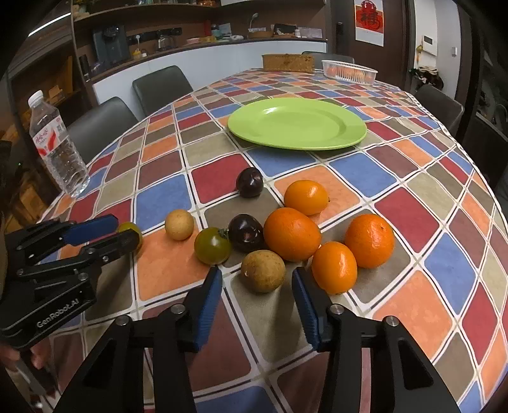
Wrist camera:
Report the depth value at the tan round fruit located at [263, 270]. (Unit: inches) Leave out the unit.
4.6

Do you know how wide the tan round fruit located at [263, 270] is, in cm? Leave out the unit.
2.9

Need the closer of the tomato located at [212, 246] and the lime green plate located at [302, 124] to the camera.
tomato

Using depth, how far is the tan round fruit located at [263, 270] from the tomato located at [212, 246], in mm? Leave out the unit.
41

